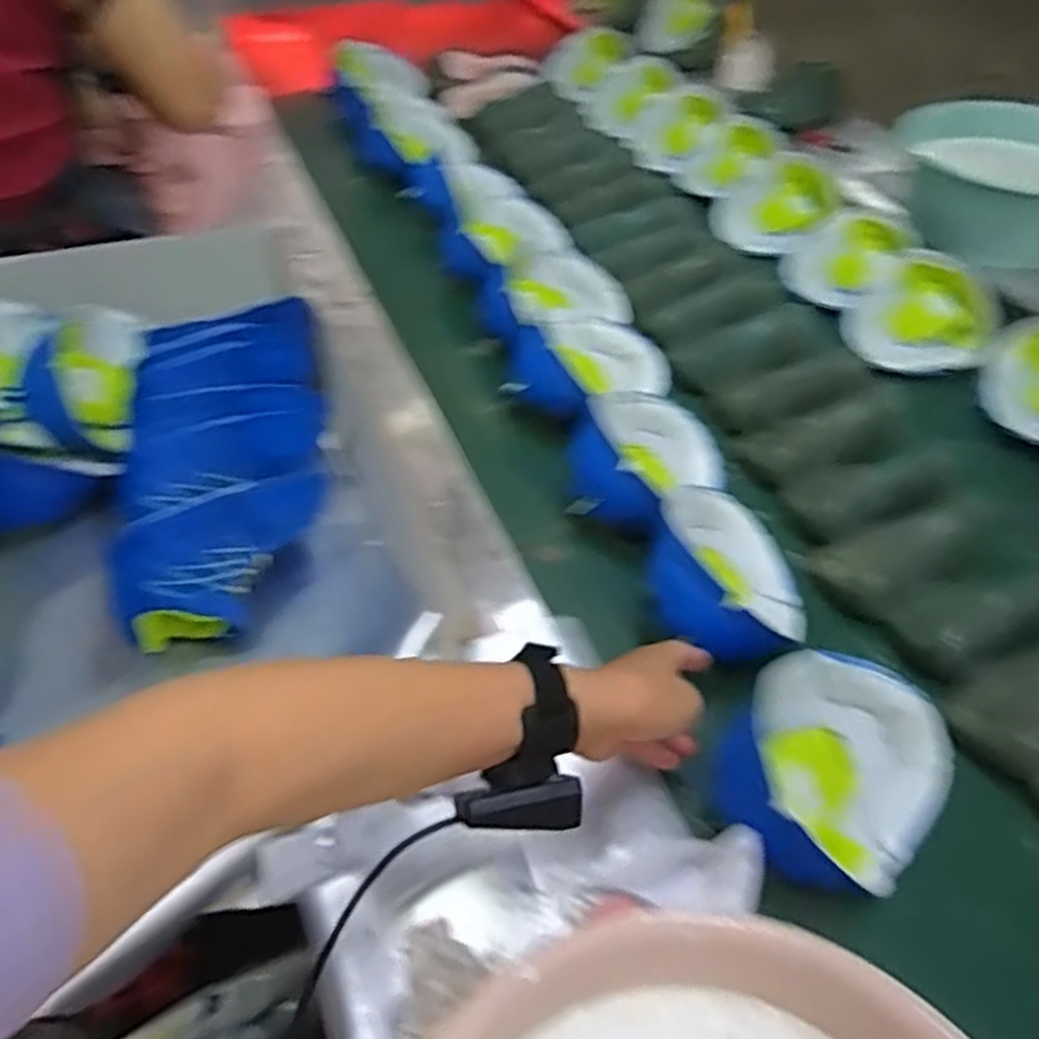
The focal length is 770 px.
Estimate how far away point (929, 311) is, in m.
0.90
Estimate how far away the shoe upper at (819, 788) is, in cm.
53.2
